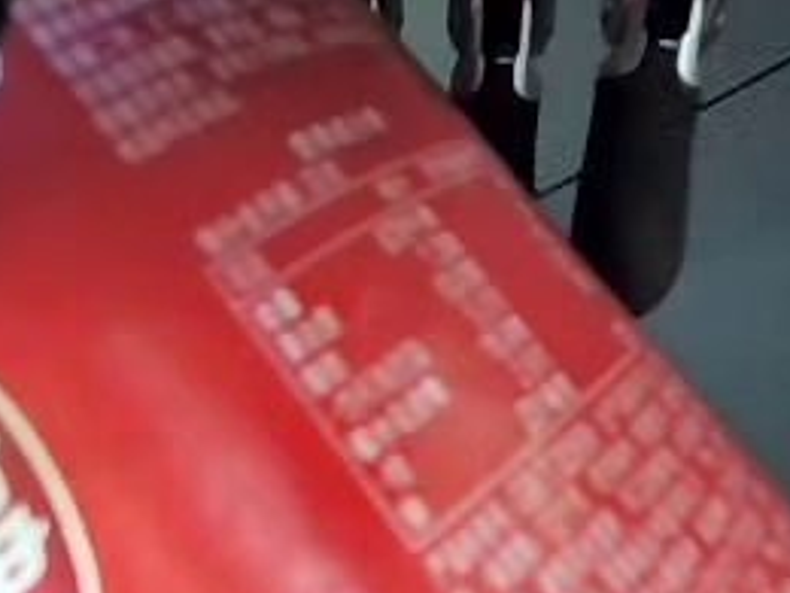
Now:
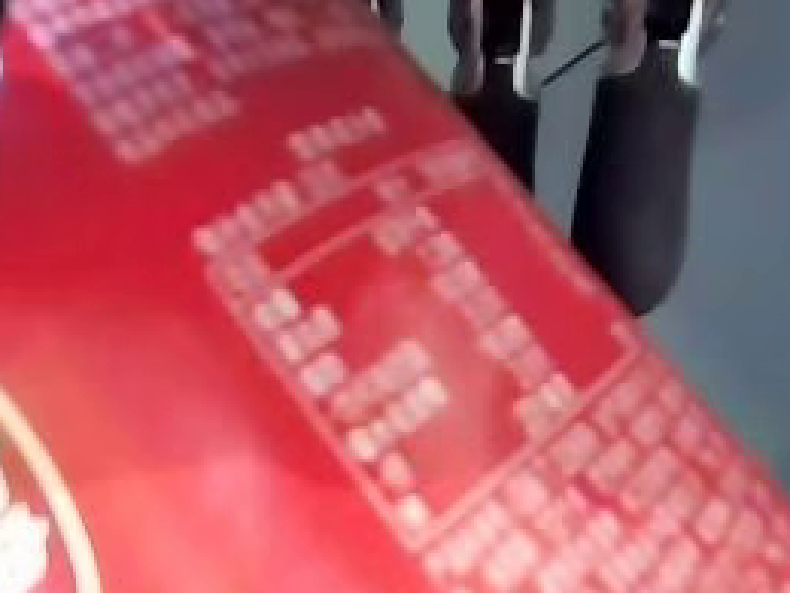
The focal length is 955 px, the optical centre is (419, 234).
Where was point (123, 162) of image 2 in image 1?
moved
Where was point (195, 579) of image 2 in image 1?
moved
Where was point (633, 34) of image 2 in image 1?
on the gripper
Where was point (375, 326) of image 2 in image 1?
moved
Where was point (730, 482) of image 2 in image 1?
on the gripper
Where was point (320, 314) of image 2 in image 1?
moved
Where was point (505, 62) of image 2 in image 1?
on the gripper
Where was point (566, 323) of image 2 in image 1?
on the gripper
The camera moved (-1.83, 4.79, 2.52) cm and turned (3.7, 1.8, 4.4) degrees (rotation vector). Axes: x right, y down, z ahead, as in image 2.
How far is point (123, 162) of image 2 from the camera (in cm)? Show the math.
In image 1: it moved, so can't triangulate
Depth ≈ 7.8 cm
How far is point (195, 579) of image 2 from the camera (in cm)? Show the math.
In image 1: it moved, so can't triangulate
Depth ≈ 7.0 cm
